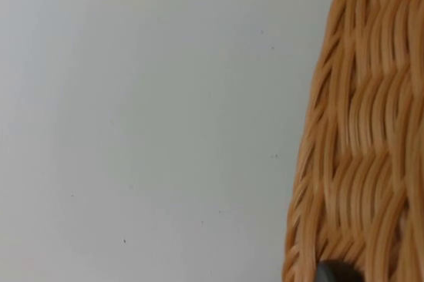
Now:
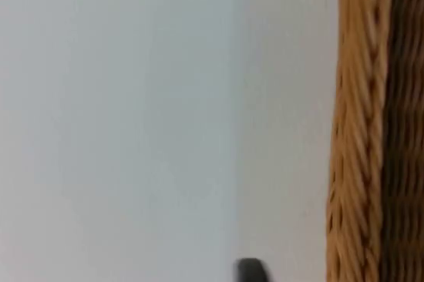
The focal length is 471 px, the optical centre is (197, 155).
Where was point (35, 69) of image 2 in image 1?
out of view
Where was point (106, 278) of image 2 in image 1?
[15, 168]
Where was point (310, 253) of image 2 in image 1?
[271, 194]
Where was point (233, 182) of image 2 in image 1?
[200, 91]
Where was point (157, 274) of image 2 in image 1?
[85, 179]
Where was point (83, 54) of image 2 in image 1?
out of view
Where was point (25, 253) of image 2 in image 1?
out of view
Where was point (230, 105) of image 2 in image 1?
out of view
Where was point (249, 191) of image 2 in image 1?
[217, 106]
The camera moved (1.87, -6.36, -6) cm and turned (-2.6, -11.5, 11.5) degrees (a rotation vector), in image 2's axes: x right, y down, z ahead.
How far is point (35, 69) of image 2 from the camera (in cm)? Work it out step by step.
Match in image 1: out of view, so can't triangulate
Depth by eye ~ 26.9 cm
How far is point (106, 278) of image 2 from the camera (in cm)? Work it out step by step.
Match in image 1: (15, 168)
Lens distortion: small
With the camera's turn undone = (15, 168) rotated by (2.6, 11.5, -11.5) degrees = (120, 171)
Disparity in y = 171 - 278 = -107 px
Pixels from centre = 171 - 155 = 16 px
Depth = (focal length * move down - pixels from centre * move ahead) / disparity = (471 * (-6.36) - 16 * (-6)) / (-107) = (-2995.56 - (-96)) / (-107) = -2899.56 / (-107) = 27.1 cm
